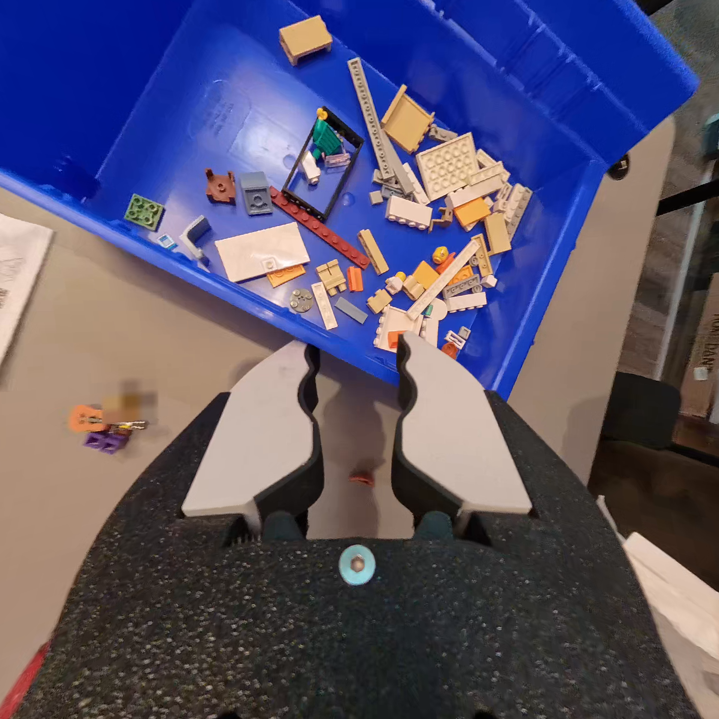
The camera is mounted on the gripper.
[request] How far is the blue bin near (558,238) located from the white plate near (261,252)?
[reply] around 19.0 centimetres
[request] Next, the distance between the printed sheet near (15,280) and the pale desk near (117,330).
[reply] around 5.2 centimetres
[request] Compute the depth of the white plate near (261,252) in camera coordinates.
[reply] around 19.0 centimetres
